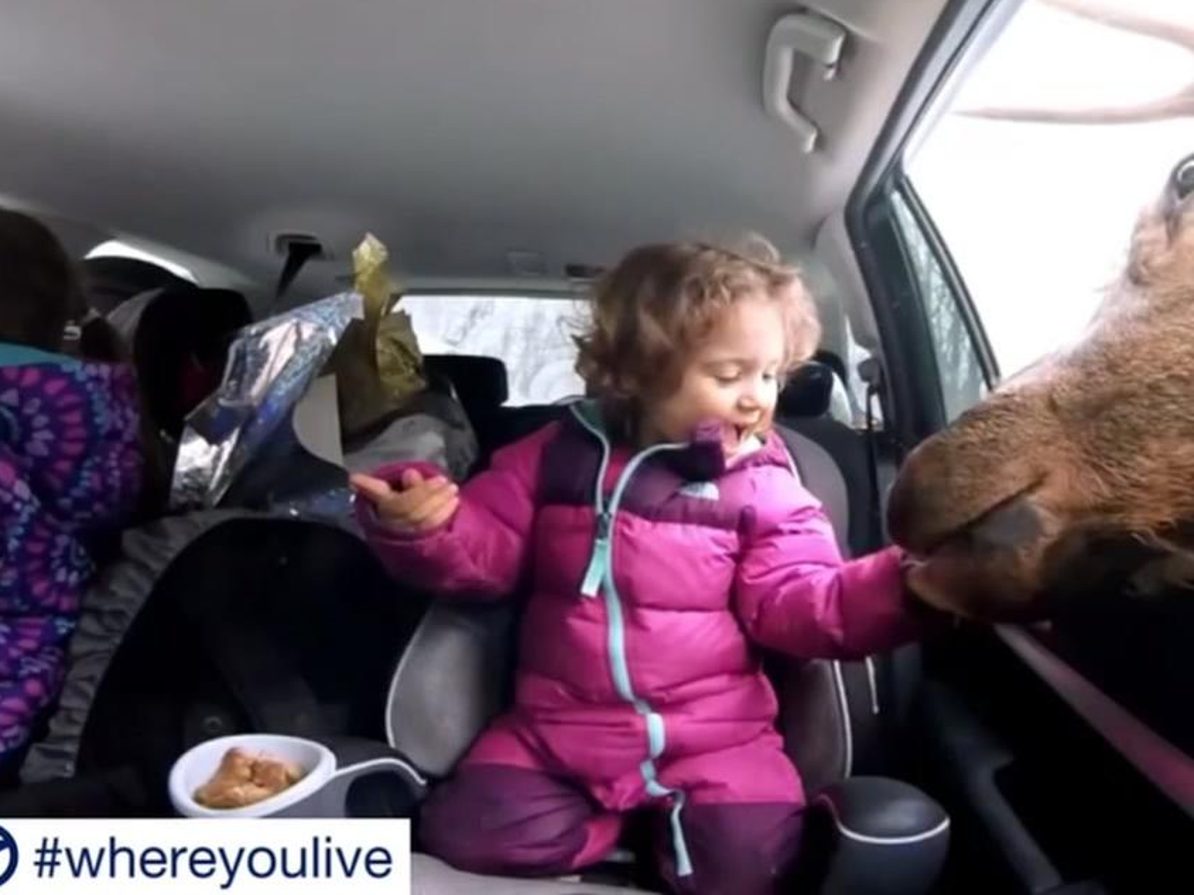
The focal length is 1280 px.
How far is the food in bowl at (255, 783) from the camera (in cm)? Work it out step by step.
Endpoints: (192, 795), (304, 773)
Real size: about 9.7 cm
Apparent size = sqrt((304 - 192)^2 + (795 - 773)^2) = 114 px
Depth = focal length * real size / apparent size = 1280 * 9.7 / 114 = 108.9 cm
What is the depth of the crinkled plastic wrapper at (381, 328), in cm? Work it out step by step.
Endpoints: (359, 242), (388, 418)
Real size: about 20.9 cm
Apparent size = sqrt((388 - 359)^2 + (418 - 242)^2) = 178 px
Depth = focal length * real size / apparent size = 1280 * 20.9 / 178 = 150.3 cm
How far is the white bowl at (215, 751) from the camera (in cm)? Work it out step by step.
Endpoints: (167, 776), (335, 776)
Real size: about 14.6 cm
Apparent size = 335 - 167 = 168 px
Depth = focal length * real size / apparent size = 1280 * 14.6 / 168 = 111.2 cm
